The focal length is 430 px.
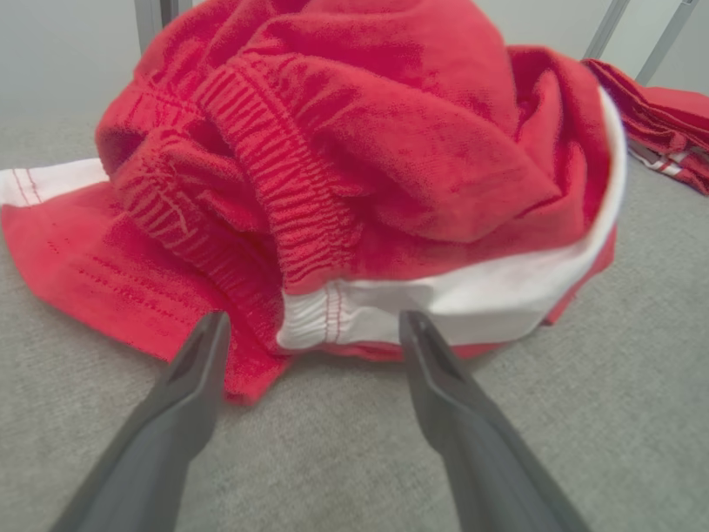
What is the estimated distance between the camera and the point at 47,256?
124mm

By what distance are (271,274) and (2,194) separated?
119 mm

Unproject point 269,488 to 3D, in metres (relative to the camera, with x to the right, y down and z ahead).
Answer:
(-0.021, 0.055, 0.102)

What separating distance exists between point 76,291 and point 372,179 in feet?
0.295

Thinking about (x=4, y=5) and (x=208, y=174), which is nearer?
(x=208, y=174)

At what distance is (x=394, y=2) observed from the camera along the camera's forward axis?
0.336 ft

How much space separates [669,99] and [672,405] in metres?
0.285

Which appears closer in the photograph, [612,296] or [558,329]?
[558,329]

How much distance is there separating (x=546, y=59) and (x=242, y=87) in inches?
3.26

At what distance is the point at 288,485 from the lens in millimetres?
103

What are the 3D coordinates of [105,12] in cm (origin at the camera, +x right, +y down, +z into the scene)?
(-27.6, -28.2, 46.3)

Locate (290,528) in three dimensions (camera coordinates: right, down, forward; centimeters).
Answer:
(-1.5, 6.2, 9.7)

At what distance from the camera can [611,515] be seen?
120 millimetres

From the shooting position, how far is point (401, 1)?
3.99 inches

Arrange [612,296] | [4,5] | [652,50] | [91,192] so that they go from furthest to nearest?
[652,50], [4,5], [612,296], [91,192]

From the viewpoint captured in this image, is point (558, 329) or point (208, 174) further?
point (558, 329)

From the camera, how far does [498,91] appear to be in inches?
3.65

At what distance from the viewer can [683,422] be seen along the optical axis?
0.496 feet

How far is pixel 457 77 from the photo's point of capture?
0.090 metres

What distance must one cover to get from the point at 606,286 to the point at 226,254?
0.551ft

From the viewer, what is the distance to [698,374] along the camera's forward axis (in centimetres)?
17.0

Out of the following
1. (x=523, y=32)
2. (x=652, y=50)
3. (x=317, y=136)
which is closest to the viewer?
(x=317, y=136)

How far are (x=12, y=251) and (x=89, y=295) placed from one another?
0.130ft
